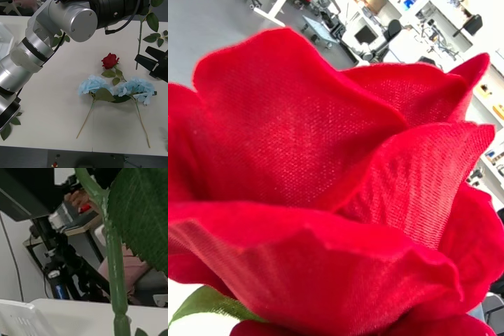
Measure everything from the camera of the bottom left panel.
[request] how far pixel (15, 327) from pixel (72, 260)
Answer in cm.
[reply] about 35.3 centimeters
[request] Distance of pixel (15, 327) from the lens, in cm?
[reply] about 89.3 centimeters
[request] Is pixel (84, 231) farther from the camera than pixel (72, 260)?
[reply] yes
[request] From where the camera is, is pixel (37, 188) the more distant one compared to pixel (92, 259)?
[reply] no
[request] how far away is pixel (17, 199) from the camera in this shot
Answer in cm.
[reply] about 17.1 centimeters
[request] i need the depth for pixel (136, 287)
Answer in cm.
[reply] about 164.8 centimeters
